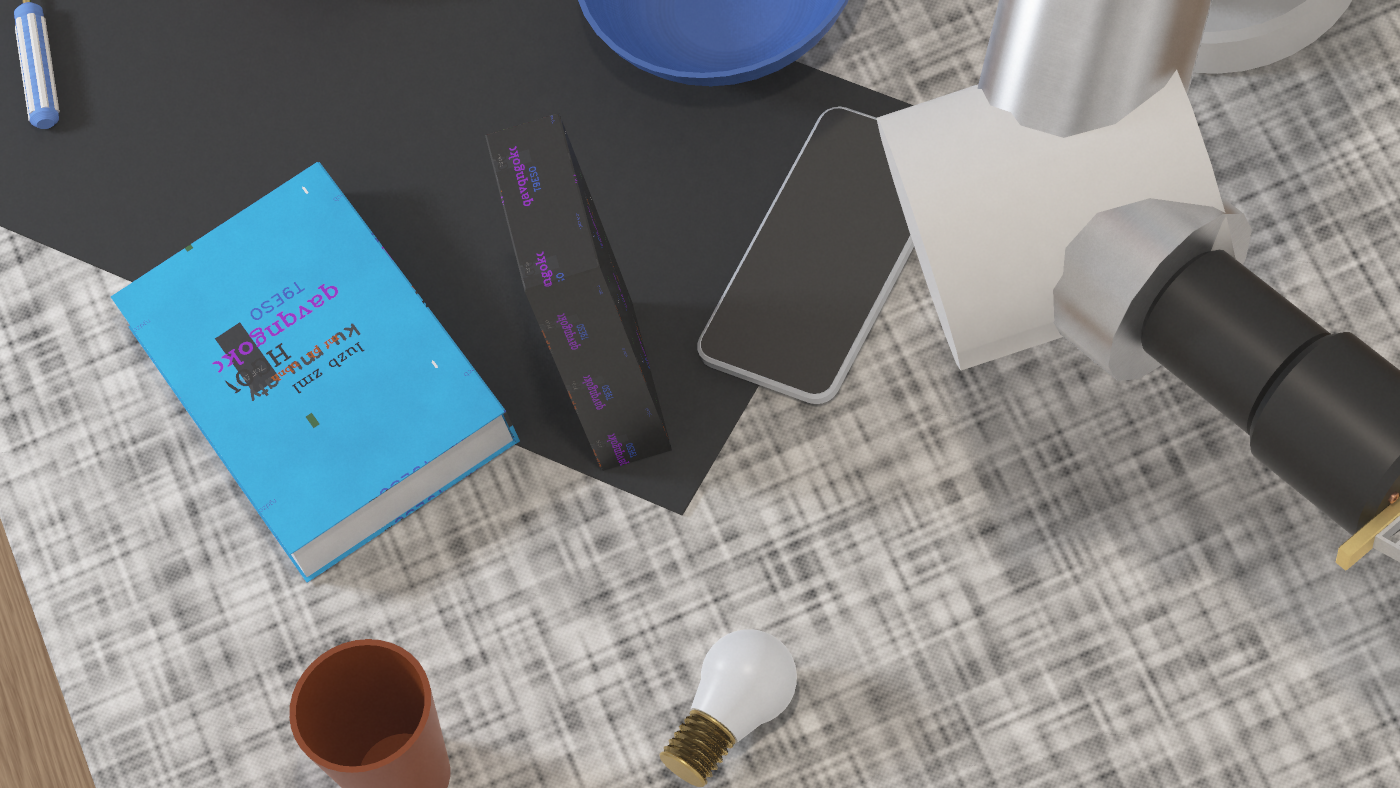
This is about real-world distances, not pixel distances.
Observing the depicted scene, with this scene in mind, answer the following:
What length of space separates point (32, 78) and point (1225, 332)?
75.1 centimetres

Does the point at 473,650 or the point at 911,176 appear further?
the point at 473,650

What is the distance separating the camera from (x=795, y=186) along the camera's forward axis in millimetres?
2116

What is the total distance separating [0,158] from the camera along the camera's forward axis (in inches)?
87.34

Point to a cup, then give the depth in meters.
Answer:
(370, 718), 2.006 meters

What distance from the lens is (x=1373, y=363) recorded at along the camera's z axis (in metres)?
1.711

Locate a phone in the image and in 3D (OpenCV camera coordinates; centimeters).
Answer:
[814,266], at (5.5, -6.1, 209.3)

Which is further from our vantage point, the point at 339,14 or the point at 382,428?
the point at 339,14

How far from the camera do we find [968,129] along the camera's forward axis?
69.02 inches

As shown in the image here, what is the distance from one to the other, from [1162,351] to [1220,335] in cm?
2.9

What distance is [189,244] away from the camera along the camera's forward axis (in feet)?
7.129

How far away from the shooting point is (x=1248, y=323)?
172.5 cm

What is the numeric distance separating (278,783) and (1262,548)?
0.468m

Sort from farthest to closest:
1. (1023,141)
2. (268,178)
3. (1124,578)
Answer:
1. (268,178)
2. (1124,578)
3. (1023,141)

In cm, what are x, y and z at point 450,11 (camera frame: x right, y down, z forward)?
(-12.7, -19.4, 221.2)

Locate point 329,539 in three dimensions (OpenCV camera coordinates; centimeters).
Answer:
(-17.5, 6.9, 205.7)

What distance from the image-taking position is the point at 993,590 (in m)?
2.006

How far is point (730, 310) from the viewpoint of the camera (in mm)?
2090

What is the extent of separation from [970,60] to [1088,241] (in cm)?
41.9
